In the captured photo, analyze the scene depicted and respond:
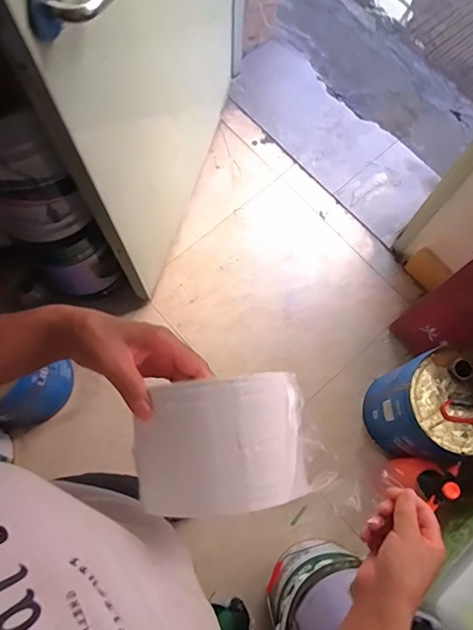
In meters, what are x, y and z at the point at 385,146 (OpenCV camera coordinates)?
(0.483, -0.540, 1.484)

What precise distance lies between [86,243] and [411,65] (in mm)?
1509

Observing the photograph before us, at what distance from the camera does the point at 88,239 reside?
1.066 m

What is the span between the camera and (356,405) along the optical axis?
123.2cm

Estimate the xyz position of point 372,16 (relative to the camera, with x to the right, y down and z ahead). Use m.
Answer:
(0.545, -1.189, 1.891)

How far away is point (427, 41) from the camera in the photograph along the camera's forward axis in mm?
1866

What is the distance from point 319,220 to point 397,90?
72.9 cm

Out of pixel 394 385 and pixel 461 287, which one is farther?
pixel 394 385

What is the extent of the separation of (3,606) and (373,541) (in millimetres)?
336

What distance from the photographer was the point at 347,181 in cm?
146.5

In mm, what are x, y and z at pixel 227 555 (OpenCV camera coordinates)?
(-24, 641, 1097)

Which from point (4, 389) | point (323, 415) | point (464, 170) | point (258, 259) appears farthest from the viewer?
point (258, 259)

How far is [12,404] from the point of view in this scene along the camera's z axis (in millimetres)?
958

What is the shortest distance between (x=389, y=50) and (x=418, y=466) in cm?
161.3

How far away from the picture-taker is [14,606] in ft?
0.644

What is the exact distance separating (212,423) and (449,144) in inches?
68.73

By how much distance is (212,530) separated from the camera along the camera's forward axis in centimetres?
111.2

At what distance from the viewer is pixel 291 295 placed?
53.10 inches

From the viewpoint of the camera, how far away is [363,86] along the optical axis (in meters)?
1.790

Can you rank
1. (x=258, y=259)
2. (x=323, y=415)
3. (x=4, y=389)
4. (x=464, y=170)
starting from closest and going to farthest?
(x=4, y=389), (x=464, y=170), (x=323, y=415), (x=258, y=259)

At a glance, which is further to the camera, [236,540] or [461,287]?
[236,540]

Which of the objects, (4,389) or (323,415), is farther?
(323,415)

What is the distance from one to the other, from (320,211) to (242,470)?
1247mm
